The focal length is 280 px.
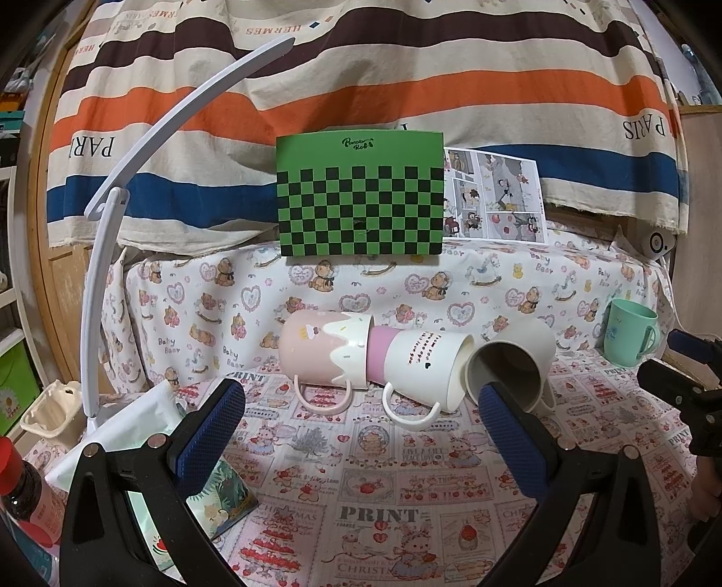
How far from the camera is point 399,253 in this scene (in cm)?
28.5

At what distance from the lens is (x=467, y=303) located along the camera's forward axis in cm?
32.3

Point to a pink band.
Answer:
[383,354]

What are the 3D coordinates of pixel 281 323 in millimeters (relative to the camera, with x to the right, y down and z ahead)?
(-94, 26, 324)

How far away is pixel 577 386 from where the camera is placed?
0.257m

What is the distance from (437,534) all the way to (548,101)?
1.875 ft

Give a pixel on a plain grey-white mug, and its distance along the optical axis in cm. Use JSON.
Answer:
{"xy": [515, 361], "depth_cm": 27.7}

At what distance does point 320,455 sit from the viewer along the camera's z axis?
0.670 feet

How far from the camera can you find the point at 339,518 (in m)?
0.146

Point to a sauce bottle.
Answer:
[22,492]

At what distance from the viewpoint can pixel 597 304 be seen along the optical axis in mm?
307

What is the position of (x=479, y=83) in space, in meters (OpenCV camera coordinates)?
(0.194, -0.353, 0.314)

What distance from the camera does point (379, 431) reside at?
0.232m

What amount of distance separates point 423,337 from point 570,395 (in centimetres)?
20.4

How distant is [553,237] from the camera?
0.387 meters

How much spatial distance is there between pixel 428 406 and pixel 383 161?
243 millimetres

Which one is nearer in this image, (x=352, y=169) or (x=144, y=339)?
(x=352, y=169)

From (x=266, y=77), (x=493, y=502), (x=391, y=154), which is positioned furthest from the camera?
(x=266, y=77)

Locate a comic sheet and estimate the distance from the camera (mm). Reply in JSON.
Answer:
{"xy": [496, 198], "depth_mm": 380}

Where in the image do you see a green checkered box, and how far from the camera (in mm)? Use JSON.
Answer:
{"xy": [361, 198], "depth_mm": 264}

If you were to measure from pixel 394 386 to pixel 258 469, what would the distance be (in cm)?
14.9

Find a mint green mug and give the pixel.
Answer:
[629, 334]

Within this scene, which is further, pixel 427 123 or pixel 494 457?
pixel 427 123
